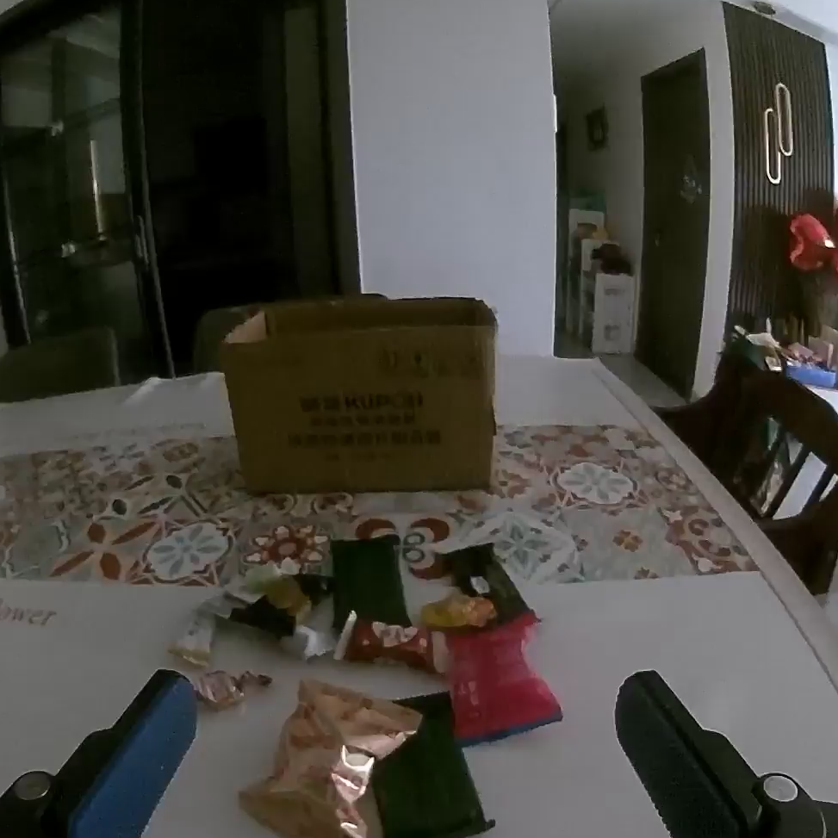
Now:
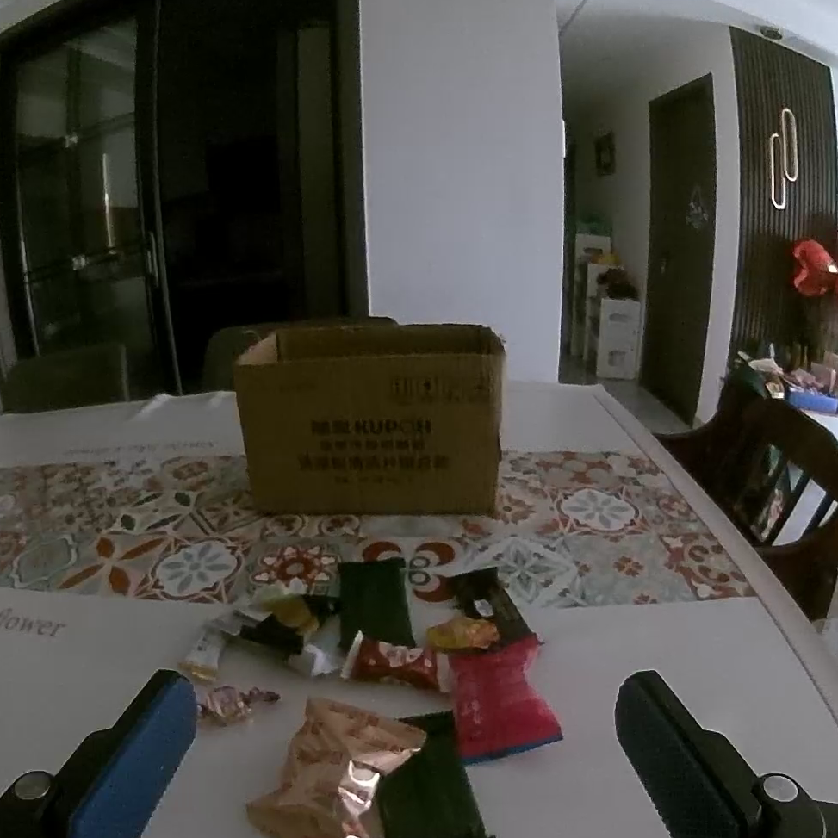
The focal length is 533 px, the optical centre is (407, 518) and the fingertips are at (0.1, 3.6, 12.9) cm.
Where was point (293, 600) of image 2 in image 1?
[285, 581]
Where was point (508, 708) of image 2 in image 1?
[506, 688]
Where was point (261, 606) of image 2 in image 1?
[253, 588]
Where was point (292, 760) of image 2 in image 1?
[285, 746]
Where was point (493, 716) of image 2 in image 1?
[490, 696]
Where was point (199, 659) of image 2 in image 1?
[190, 643]
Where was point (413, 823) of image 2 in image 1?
[409, 809]
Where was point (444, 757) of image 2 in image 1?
[441, 740]
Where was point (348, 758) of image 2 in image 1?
[341, 742]
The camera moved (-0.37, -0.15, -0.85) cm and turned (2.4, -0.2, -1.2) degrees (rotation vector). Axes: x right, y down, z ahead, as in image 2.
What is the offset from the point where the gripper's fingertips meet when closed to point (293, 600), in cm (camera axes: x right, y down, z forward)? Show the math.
In image 1: (285, 581)
Lens distortion: small
With the camera's turn undone = (285, 581) rotated by (-2.4, 0.2, 1.2) degrees = (285, 601)
Parallax in x = 285 - 293 = -8 px, too small to triangulate
Estimated depth ~ 35.8 cm
Right of the camera ~ -7.9 cm
Down from the camera ~ 5.7 cm
From the fingertips = (right, down, depth) - fingertips = (-7.9, 5.7, 35.8) - (0.1, 3.6, 12.9) = (-8.0, 2.1, 22.9) cm
Between the fingers? no
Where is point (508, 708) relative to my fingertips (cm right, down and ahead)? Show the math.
In image 1: (506, 688)
Lens distortion: small
With the camera's turn undone = (506, 688) rotated by (-2.4, 0.2, 1.2) degrees = (506, 715)
Parallax in y = 715 - 708 = 7 px, too small to triangulate
Estimated depth ~ 26.7 cm
Right of the camera ~ 5.4 cm
Down from the camera ~ 10.1 cm
From the fingertips = (right, down, depth) - fingertips = (5.4, 10.1, 26.7) - (0.1, 3.6, 12.9) = (5.3, 6.5, 13.8) cm
Between the fingers? no
